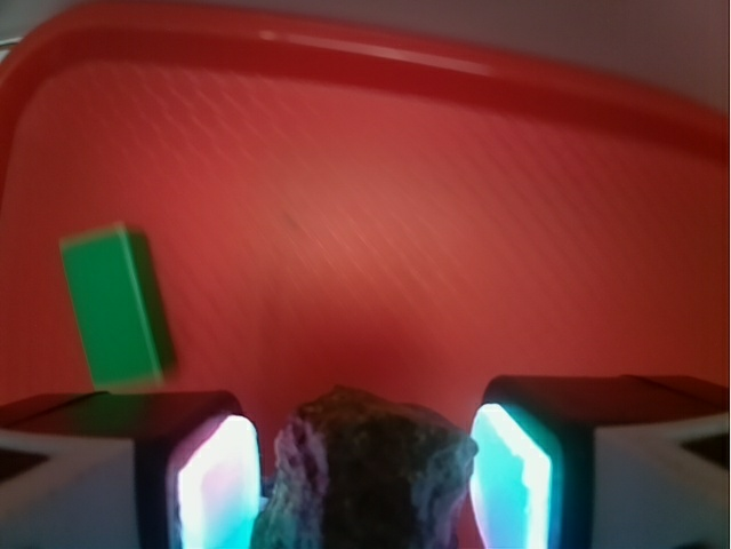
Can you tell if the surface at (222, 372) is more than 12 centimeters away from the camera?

yes

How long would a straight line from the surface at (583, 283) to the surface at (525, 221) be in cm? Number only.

4.4

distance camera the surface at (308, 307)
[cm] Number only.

18.0

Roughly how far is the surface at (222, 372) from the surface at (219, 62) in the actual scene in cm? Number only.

14.6

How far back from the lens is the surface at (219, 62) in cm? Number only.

17.3

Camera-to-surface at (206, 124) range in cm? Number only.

17.5

